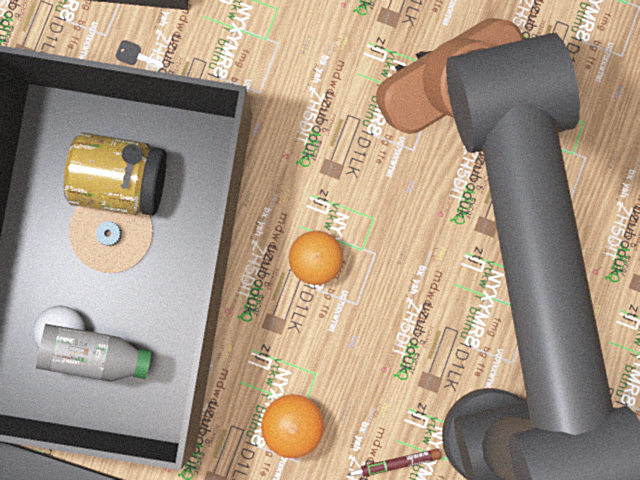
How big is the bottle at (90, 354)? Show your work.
Physical span: about 11.3 cm
Endpoints: (40, 345), (148, 365)
Apparent span = sqrt((148 - 40)^2 + (365 - 345)^2) = 110 px
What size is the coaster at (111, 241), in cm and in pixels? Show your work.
Physical span: about 9.0 cm
Endpoints: (69, 237), (149, 245)
Apparent span = sqrt((149 - 69)^2 + (245 - 237)^2) = 80 px
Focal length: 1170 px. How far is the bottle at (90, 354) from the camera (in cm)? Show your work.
Depth = focal length * physical span / apparent span = 1170 * 11.3 / 110 = 120.2 cm
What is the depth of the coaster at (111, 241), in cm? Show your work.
Depth = focal length * physical span / apparent span = 1170 * 9.0 / 80 = 131.6 cm
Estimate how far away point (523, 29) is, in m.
1.338
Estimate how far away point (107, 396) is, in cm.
129.7
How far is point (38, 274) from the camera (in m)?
1.305
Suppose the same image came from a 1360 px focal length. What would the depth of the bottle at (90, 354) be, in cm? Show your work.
Depth = focal length * physical span / apparent span = 1360 * 11.3 / 110 = 139.7 cm
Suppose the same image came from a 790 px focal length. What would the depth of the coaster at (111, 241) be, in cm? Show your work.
Depth = focal length * physical span / apparent span = 790 * 9.0 / 80 = 88.9 cm
